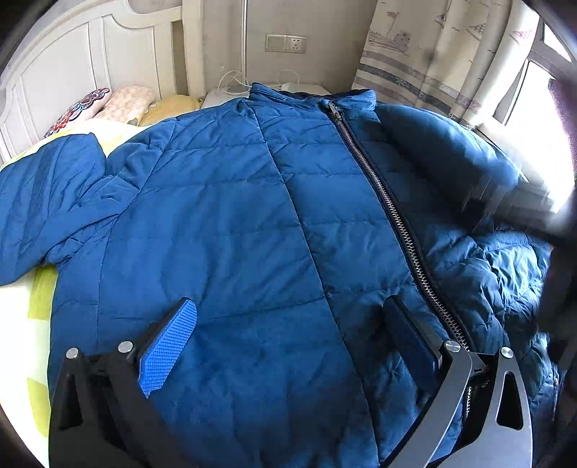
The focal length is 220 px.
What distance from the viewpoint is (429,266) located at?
5.01 inches

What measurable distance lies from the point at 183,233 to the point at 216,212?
2.6 centimetres

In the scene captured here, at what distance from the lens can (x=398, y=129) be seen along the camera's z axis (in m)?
0.194

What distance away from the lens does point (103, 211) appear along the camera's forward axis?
0.406 feet

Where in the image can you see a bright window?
(541, 137)

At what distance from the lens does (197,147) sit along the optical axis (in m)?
0.184

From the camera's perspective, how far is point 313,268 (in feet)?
0.404

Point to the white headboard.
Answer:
(90, 61)

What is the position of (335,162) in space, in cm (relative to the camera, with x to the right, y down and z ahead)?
(4.0, -6.7, 18.4)

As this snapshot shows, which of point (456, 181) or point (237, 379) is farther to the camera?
point (456, 181)

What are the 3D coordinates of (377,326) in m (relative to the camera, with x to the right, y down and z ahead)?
(0.045, 0.045, 0.101)

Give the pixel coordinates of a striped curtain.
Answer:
(433,61)

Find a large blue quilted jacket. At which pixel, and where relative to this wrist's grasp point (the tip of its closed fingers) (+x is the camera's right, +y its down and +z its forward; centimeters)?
(231,230), offset (-3.6, -3.9, 0.5)

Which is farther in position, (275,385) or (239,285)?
(239,285)

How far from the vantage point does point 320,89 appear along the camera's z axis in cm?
80.0

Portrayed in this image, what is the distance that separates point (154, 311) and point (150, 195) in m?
0.095

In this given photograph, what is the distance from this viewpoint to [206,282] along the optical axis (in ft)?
0.368

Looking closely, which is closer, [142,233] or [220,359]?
[220,359]

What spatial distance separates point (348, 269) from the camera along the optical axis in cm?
12.3

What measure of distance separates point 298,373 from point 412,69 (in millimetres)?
843

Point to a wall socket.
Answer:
(285, 43)

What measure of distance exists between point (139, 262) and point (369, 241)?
0.147 meters
